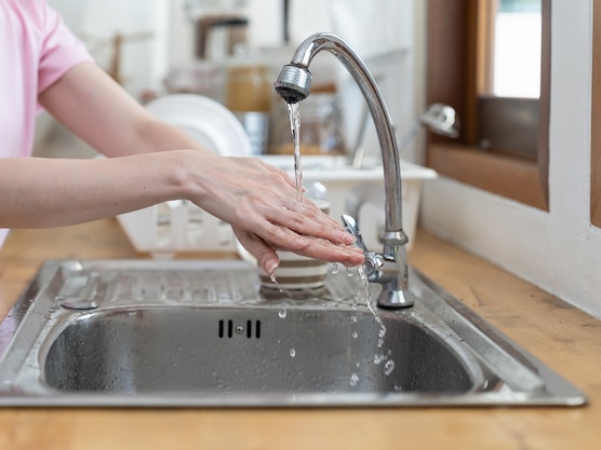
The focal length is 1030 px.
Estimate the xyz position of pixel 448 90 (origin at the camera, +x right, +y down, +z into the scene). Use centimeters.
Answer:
(31, -28, 214)

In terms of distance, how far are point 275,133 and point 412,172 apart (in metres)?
0.98

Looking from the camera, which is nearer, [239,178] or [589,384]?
[589,384]

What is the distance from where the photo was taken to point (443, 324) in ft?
4.06

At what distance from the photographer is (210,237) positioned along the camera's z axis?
1718mm

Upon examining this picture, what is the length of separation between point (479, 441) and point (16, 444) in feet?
1.17

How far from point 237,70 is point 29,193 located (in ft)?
5.15

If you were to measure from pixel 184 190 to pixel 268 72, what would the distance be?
5.25ft

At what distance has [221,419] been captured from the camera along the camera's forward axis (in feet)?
2.77

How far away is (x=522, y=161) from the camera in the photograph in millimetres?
1736

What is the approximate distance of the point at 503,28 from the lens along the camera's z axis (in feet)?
6.63

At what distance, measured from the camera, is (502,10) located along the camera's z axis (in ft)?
6.64

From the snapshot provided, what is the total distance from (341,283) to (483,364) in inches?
19.1

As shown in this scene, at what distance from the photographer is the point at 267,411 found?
863 mm

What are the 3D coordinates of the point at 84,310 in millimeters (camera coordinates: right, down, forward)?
(-275, 109, 1311)

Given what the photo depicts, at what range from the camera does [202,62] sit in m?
2.90

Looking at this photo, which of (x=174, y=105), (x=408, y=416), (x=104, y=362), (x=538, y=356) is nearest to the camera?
(x=408, y=416)

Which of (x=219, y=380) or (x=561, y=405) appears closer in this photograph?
(x=561, y=405)

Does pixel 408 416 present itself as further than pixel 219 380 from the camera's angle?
No

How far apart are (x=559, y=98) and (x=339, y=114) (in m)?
1.10

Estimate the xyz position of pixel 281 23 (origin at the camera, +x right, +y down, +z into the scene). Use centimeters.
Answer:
(-6, -59, 301)

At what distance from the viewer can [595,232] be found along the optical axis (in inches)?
48.9

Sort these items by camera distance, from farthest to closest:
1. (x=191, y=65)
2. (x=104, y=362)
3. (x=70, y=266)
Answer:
(x=191, y=65) → (x=70, y=266) → (x=104, y=362)
